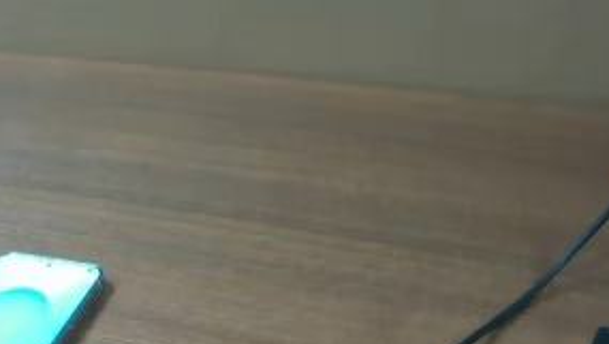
**How far away does the surface at [199, 142] sit from the point where this was shot? (in cm) Digits only.**
53.5

**Is the surface at [537, 240] nearer the camera than the surface at [48, 20], or is it the reverse?**
surface at [537, 240]

**which one is more distant the surface at [289, 135] or the surface at [302, 238]**
surface at [289, 135]

